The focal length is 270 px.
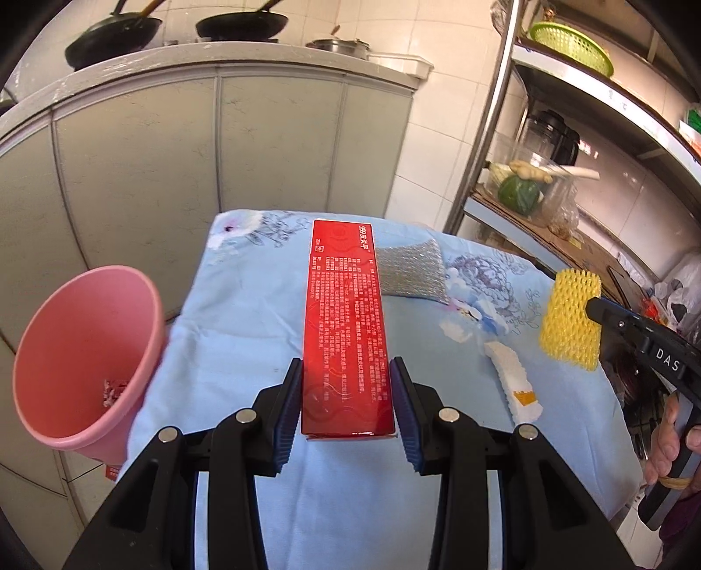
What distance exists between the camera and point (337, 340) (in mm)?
128

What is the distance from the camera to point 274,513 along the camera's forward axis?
4.91 inches

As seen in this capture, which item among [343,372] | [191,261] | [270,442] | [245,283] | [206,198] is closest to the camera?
[270,442]

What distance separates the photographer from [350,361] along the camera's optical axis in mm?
122

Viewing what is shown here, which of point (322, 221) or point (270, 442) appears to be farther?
point (322, 221)

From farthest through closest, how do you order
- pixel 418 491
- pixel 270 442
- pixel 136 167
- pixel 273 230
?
1. pixel 136 167
2. pixel 273 230
3. pixel 418 491
4. pixel 270 442

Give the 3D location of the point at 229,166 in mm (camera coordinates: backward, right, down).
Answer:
(-587, -304, -333)

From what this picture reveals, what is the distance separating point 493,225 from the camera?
0.53 metres

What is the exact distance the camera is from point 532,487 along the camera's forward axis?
0.138ft

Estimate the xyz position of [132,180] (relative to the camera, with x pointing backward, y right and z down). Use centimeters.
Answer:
(-41.2, -47.9, -25.8)

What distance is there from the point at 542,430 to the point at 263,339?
0.919 feet

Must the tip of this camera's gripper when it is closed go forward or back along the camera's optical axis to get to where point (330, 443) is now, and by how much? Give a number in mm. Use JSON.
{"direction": "forward", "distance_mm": 38}

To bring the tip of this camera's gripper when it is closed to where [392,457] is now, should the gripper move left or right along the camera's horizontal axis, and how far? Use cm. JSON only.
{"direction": "right", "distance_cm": 3.2}

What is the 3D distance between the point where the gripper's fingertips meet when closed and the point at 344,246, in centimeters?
7.4

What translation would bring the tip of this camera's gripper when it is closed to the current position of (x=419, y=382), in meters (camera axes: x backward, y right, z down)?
(-0.088, 0.061, 0.039)

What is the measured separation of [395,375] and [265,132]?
71.2 cm

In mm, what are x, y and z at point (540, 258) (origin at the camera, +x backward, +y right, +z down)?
(-470, 412, -82)

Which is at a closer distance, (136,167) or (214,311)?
(214,311)

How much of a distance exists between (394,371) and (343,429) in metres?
0.03

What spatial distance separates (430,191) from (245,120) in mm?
782

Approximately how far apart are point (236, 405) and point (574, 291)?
284mm

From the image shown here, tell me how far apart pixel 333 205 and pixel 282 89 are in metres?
0.49

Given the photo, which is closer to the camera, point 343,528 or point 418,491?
point 343,528

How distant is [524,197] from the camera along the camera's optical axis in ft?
1.51

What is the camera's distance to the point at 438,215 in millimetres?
1060

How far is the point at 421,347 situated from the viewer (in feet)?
0.81

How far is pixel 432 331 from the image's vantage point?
265 mm
